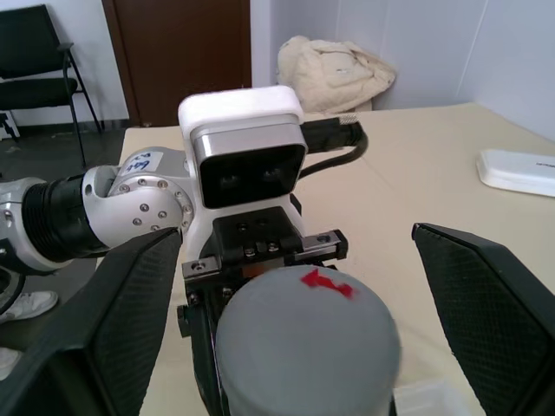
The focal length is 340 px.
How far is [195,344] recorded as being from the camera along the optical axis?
5.08 inches

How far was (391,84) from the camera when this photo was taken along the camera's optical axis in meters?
1.06

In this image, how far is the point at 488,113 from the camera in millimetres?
746

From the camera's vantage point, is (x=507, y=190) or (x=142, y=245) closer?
(x=142, y=245)

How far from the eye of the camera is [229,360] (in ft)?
0.26

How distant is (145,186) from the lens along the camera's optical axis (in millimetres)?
215

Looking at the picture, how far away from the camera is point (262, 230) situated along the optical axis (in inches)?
6.12

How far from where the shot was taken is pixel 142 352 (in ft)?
0.24

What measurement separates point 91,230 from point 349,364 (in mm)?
201

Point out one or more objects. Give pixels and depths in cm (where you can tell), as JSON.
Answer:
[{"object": "lid", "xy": [307, 339], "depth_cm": 7.8}, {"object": "clear box", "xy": [429, 397]}]

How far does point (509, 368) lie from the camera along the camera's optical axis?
0.208 ft

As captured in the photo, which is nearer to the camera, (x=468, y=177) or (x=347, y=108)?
(x=468, y=177)

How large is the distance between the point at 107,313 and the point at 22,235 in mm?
207

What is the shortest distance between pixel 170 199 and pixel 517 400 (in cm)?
19.5

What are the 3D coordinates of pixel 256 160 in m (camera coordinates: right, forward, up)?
(-0.005, 0.129, 0.018)

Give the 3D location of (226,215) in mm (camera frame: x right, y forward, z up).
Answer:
(-20, 164, -4)

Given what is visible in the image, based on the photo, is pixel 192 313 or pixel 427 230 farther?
pixel 192 313

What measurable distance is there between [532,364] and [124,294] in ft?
0.24
